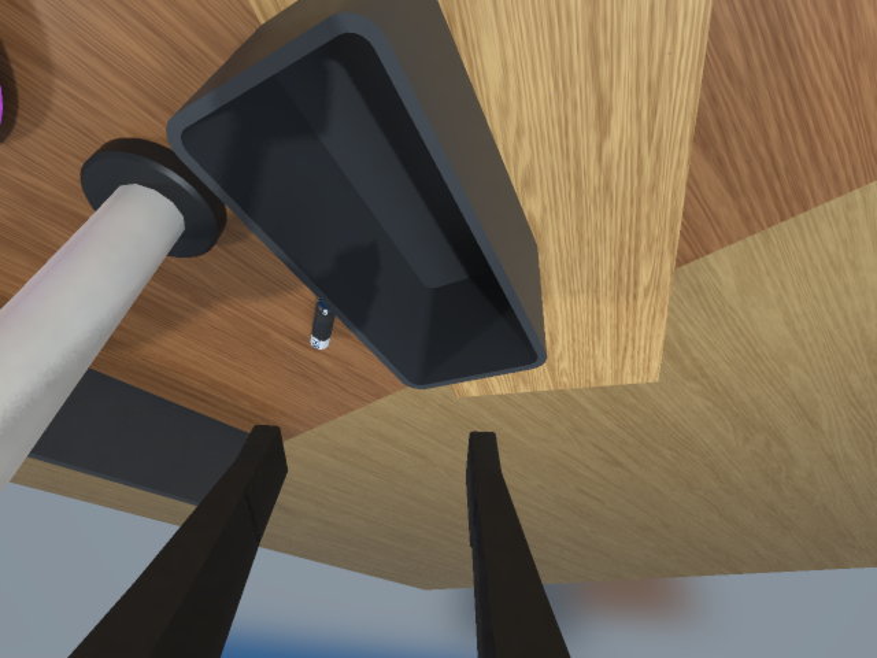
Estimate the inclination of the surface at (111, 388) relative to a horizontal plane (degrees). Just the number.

90

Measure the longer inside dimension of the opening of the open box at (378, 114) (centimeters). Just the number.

20.1

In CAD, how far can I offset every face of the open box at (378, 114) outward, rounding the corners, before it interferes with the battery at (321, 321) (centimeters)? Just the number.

7.6

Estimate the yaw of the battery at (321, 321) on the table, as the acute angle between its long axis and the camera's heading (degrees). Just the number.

14

